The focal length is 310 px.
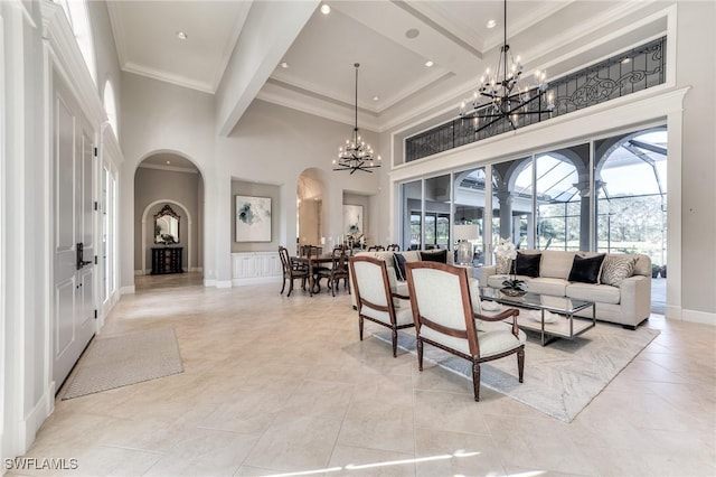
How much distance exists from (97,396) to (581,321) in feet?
16.2

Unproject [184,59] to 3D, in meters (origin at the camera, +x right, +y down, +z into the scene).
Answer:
(-3.45, -3.54, 6.17)

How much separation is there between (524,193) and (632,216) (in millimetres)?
1814

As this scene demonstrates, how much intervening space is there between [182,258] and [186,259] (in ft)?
0.44

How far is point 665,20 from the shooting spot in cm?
447

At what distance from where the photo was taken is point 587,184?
544 cm

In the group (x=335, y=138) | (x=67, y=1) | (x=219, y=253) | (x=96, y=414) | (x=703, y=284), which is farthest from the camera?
(x=335, y=138)

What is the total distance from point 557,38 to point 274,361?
6779 mm

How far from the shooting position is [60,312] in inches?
97.9

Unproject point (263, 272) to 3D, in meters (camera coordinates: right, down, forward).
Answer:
(-2.43, 0.88, 7.98)

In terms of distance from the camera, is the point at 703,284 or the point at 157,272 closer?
the point at 703,284

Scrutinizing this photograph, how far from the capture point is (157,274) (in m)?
9.60

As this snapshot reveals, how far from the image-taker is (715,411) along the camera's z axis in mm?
2084

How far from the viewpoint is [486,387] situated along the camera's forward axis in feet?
7.88

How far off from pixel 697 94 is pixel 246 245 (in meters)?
8.61

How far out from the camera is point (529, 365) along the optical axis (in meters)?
2.80

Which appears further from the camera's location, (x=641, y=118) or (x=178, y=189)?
(x=178, y=189)

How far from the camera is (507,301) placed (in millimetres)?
3494

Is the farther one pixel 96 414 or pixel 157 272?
pixel 157 272

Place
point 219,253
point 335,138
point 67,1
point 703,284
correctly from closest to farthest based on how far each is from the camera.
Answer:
1. point 67,1
2. point 703,284
3. point 219,253
4. point 335,138

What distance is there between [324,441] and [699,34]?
658 centimetres

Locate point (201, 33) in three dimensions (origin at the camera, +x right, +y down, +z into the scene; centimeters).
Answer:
(-270, -356, 539)

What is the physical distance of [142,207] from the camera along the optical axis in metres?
9.69
